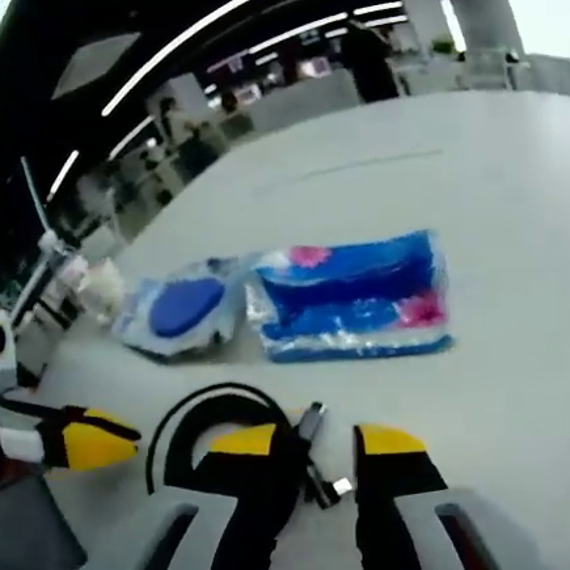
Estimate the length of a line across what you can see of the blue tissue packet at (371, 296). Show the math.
True size ~ 13.7 cm
Opposite edges: (246, 307), (445, 290)
Size in pixels = sqrt((445 - 246)**2 + (307 - 290)**2) = 200 px
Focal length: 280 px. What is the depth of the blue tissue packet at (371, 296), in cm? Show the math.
Distance = focal length * true size / size in pixels = 280 * 13.7 / 200 = 19.2 cm
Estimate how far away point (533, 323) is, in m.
0.126
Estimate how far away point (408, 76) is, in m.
1.952
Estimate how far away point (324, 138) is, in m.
0.561
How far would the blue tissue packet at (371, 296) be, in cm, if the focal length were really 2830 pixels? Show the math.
Distance = focal length * true size / size in pixels = 2830 * 13.7 / 200 = 193.9 cm
